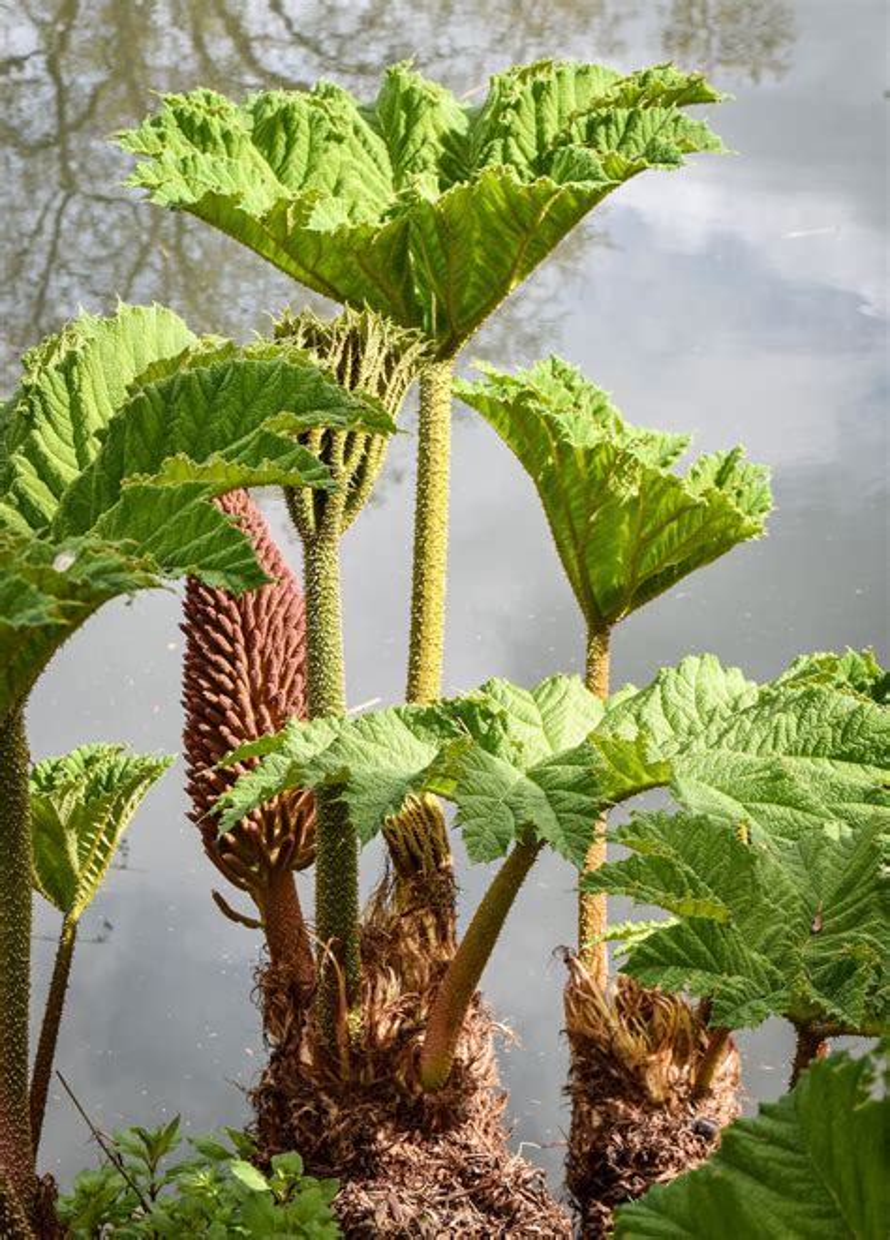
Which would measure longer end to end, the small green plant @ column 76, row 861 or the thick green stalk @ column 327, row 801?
thick green stalk
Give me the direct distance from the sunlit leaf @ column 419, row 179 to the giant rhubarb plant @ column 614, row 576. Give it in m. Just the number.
0.45
